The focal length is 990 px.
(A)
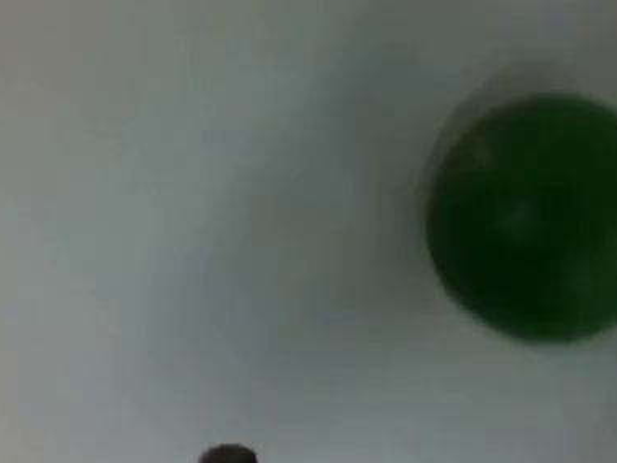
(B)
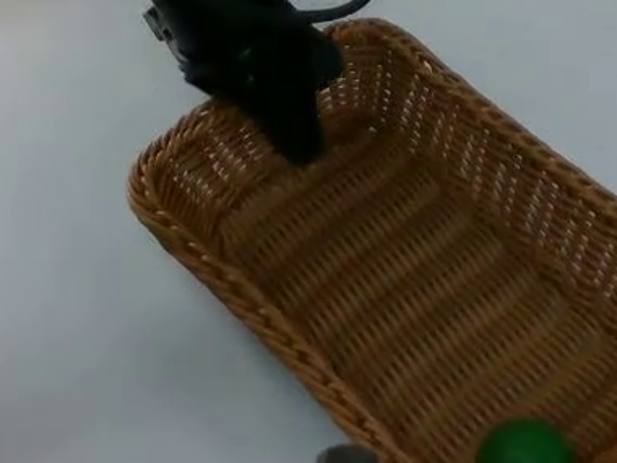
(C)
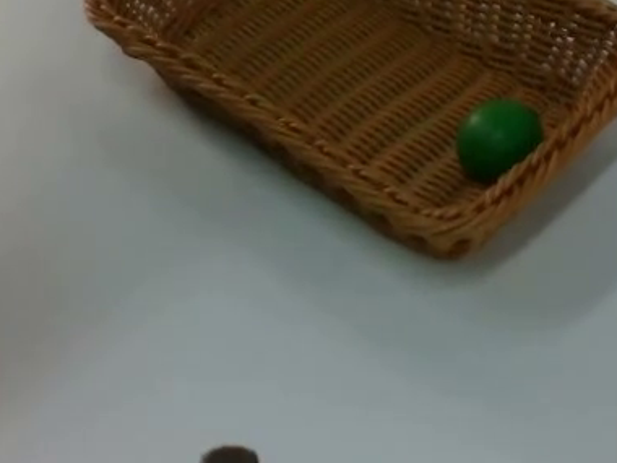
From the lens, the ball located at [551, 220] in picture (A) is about 17 centimeters away.
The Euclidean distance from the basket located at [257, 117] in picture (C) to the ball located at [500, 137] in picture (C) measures 12 centimeters.
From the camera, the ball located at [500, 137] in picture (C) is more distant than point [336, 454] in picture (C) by 7 centimeters.
